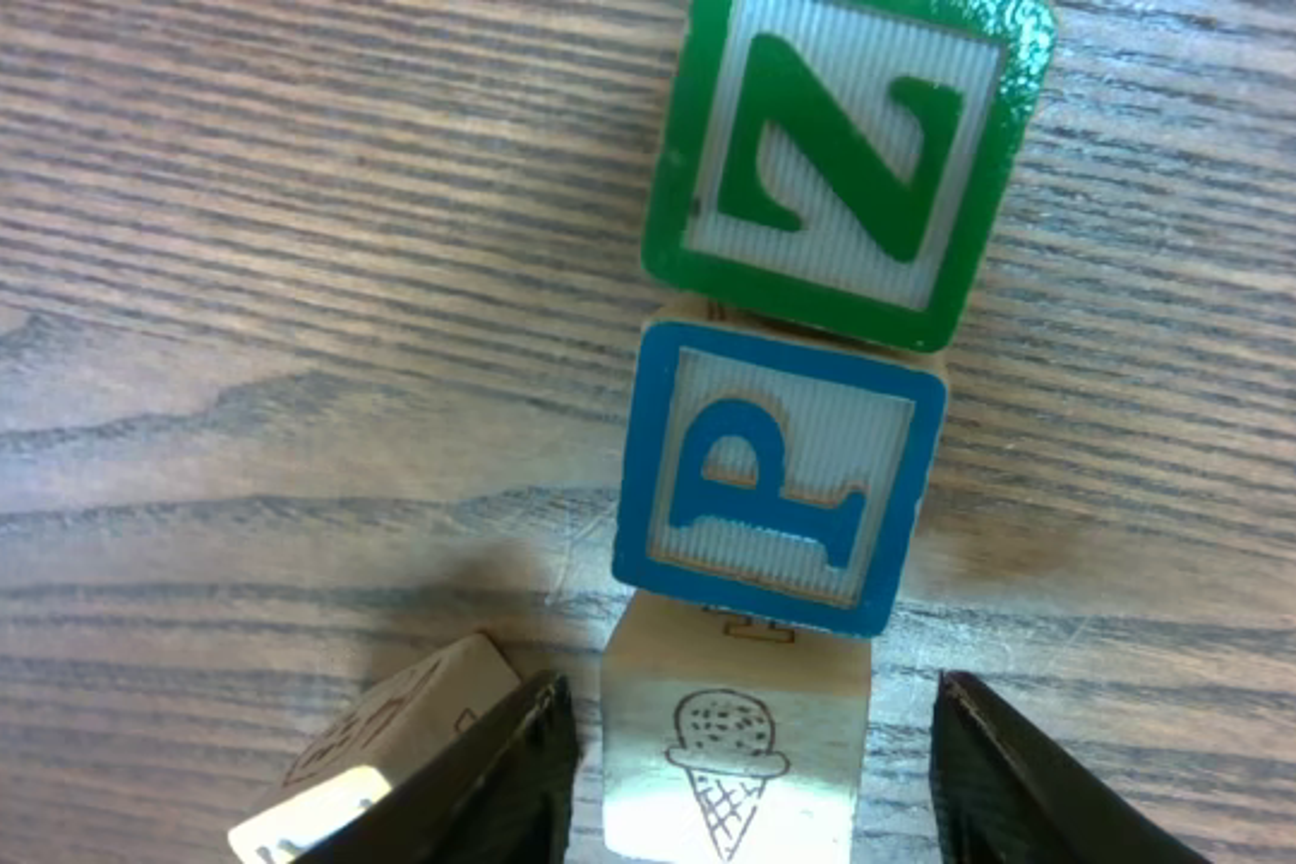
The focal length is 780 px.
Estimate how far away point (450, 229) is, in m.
0.10
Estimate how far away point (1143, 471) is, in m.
0.10
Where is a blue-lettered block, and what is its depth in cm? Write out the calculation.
Pixel: (786, 421)
Opposite edges: (629, 435), (918, 506)
Size in pixels = √((918 - 629)² + (506 - 435)²) = 298 px
Physical size ≈ 2.9 cm
Depth = focal length · physical size / size in pixels = 780 · 2.9 / 298 = 7.6 cm
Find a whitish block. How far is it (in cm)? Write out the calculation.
Pixel: (733, 687)
Opposite edges: (604, 722), (862, 749)
Size in pixels = √((862 - 604)² + (749 - 722)²) = 259 px
Physical size ≈ 3.0 cm
Depth = focal length · physical size / size in pixels = 780 · 3.0 / 259 = 9.0 cm
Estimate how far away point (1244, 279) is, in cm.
9.3
